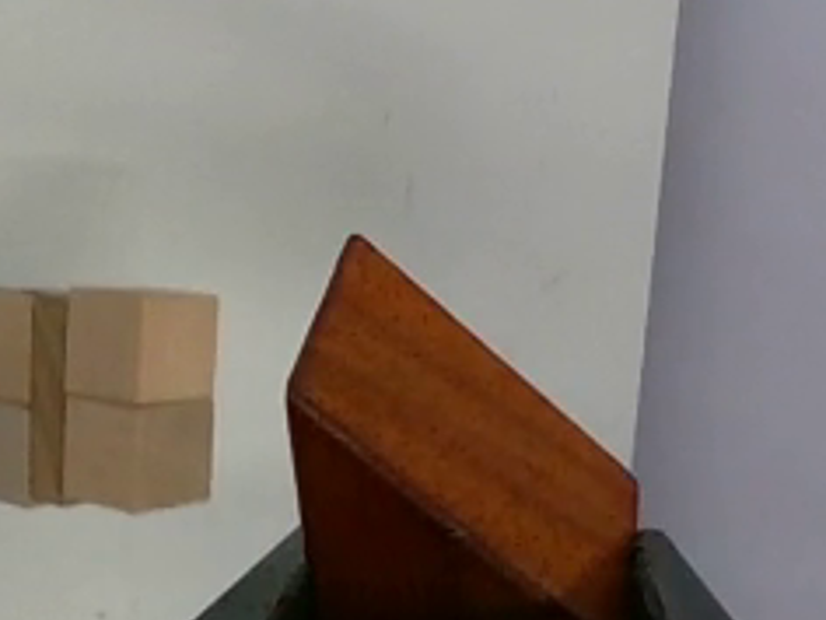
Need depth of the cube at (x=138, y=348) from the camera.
Around 36.8cm.

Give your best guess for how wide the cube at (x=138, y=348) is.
Best guess: 4.0cm.

